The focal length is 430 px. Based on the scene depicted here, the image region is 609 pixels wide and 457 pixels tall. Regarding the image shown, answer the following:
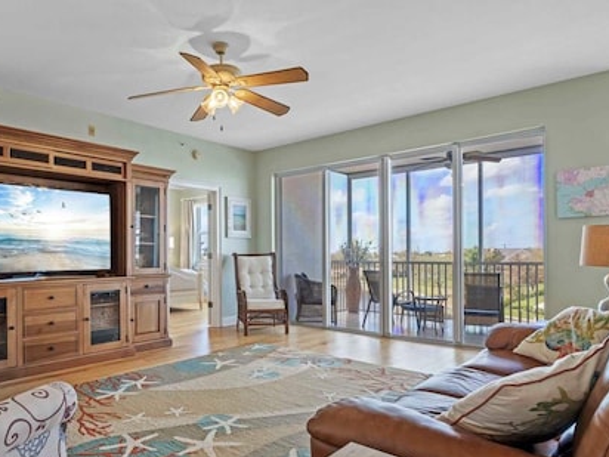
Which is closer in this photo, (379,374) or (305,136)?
(379,374)

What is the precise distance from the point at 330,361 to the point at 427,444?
10.1ft

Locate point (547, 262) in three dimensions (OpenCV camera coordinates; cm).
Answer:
(229, 35, 456)

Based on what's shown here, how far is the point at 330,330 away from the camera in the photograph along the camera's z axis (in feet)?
19.3

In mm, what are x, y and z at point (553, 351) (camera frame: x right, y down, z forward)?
(1329, 677, 2552)

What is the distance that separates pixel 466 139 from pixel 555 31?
161cm

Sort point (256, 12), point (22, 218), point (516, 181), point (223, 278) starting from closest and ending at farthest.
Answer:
point (256, 12)
point (22, 218)
point (516, 181)
point (223, 278)

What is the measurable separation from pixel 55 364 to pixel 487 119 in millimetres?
4907

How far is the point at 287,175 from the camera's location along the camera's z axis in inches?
259

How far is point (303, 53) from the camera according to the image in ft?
11.7

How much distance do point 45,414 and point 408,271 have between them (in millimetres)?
4837

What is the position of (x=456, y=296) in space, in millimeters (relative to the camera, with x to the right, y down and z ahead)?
(1655, 778, 5132)

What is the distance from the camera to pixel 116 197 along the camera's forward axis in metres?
4.43

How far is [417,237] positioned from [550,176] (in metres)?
1.47

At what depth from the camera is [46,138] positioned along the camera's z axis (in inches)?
143

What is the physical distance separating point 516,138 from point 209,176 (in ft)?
12.0

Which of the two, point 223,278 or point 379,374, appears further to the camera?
point 223,278

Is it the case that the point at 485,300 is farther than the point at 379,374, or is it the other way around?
the point at 485,300

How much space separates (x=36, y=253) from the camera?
368 cm

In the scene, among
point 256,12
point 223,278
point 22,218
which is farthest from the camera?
point 223,278

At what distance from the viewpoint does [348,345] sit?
4.97 metres

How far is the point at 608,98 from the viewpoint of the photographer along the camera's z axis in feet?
14.1

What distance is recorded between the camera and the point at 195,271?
8.46m
